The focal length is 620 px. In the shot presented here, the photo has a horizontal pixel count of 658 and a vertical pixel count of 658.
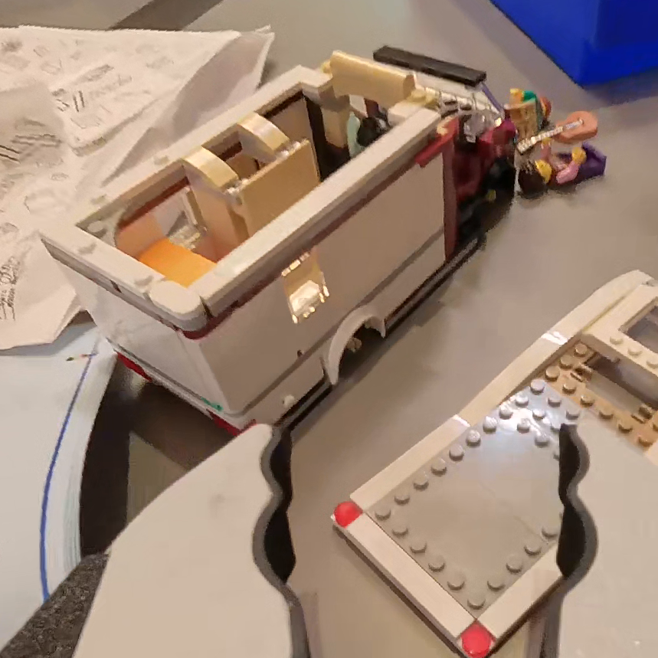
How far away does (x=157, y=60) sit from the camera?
1.388ft

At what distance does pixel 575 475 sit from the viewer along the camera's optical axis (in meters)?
0.110

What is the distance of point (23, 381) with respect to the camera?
230 millimetres

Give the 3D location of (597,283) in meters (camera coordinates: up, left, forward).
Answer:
(0.018, -0.112, 0.252)

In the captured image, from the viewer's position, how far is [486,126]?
26.2 cm

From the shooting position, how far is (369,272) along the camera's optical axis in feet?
0.731

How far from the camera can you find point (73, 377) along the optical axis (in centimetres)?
22.7

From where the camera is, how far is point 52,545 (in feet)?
0.509

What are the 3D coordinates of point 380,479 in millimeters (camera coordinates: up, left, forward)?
(-49, -17, 193)

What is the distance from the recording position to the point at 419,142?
0.217 metres

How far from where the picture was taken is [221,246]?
240 millimetres

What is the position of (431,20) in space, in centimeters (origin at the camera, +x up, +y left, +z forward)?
(18.8, -7.2, 44.2)
